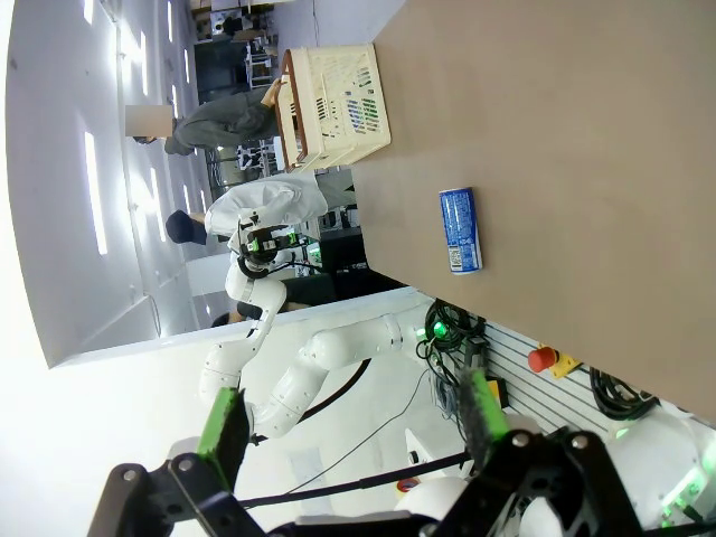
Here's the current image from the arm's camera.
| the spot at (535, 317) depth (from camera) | 53 cm |
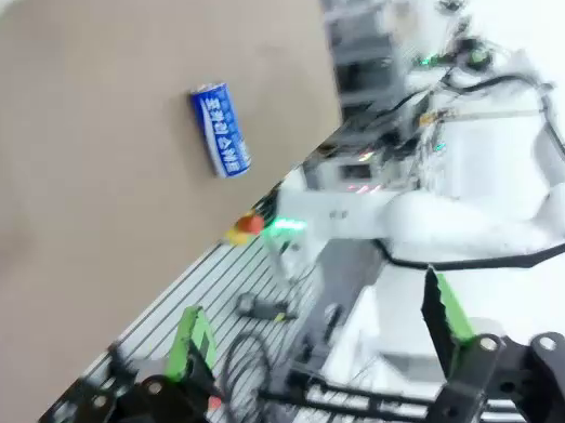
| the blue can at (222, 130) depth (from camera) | 53 cm |
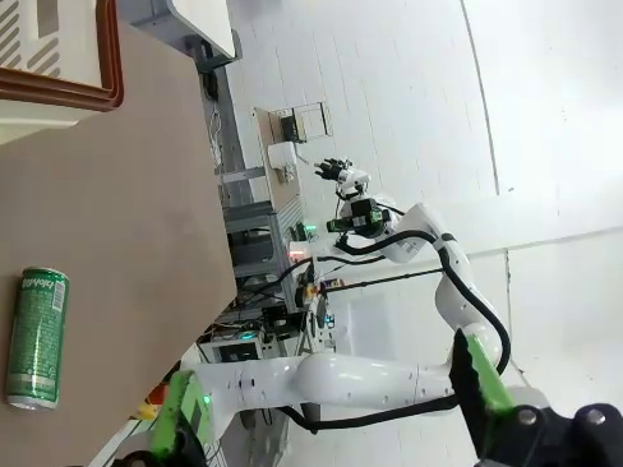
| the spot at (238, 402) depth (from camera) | 95 cm |
